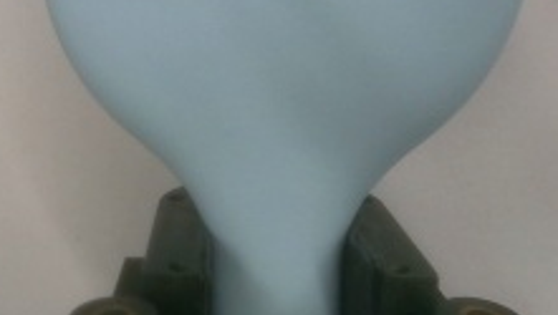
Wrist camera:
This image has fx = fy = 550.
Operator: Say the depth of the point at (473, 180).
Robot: ~174 millimetres
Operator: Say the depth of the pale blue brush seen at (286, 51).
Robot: ~78 millimetres
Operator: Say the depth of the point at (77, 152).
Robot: ~170 millimetres
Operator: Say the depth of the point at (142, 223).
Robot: ~163 millimetres
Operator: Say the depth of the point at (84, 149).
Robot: ~171 millimetres
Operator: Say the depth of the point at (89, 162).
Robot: ~169 millimetres
